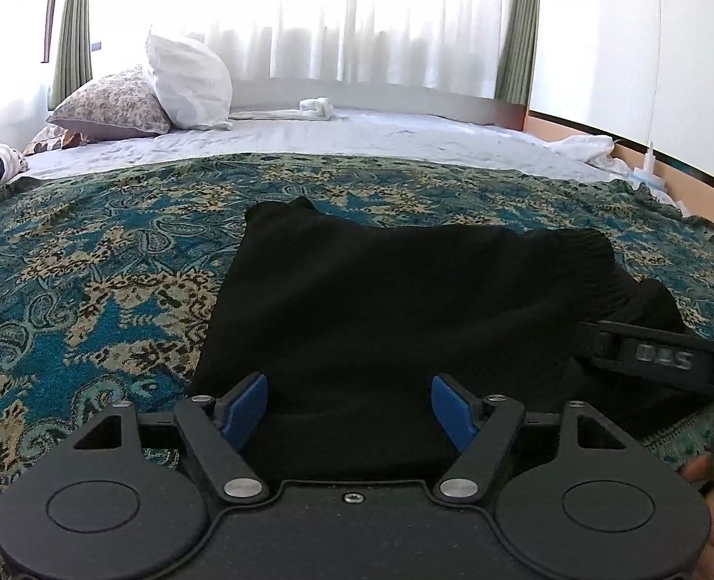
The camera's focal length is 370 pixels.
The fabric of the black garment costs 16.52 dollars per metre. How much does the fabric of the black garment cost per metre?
16.52 dollars
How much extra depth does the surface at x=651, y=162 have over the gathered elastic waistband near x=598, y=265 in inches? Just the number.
25.9
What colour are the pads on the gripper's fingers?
Blue
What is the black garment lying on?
The black garment is lying on a paisley-patterned bedspread.
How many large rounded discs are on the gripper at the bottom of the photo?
Two
